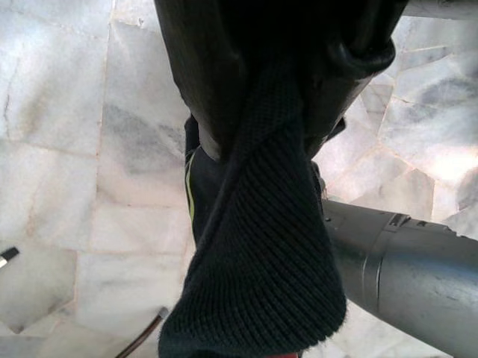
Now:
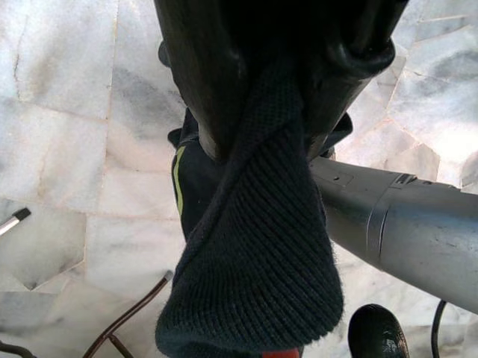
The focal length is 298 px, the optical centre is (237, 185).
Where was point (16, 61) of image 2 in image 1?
[7, 101]
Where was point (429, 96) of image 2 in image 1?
[418, 122]
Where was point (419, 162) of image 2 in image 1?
[414, 187]
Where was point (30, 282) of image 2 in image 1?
[17, 325]
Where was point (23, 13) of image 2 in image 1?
[15, 56]
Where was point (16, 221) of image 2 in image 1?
[4, 262]
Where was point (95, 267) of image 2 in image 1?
[86, 306]
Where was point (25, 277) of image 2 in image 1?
[12, 320]
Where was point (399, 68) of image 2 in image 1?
[387, 97]
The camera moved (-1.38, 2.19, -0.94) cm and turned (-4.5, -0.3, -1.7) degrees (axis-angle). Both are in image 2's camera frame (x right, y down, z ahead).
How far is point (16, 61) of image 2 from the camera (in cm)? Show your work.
Same point in image 1: (7, 101)
Lens distortion: small
Corrected for the turn = (7, 101) rotated by (4.5, 0.3, 1.7) degrees = (6, 69)
Parallax in x = 6 − 16 = -10 px
Pixels from centre = 6 − 237 = -231 px
Depth = (focal length × move right − pixels from centre × move ahead) / parallax = (298 × (-1.38) − (-231) × (-0.94)) / (-10) = (-411.24 − 217.14) / (-10) = -628.38 / (-10) = 62.8 cm
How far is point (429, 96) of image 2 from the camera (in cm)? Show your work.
Same point in image 1: (418, 122)
Lens distortion: small
Corrected for the turn = (418, 122) rotated by (4.5, 0.3, 1.7) degrees = (426, 102)
Parallax in y = 102 − 96 = 6 px, too small to triangulate
Depth by eye ≈ 80.2 cm
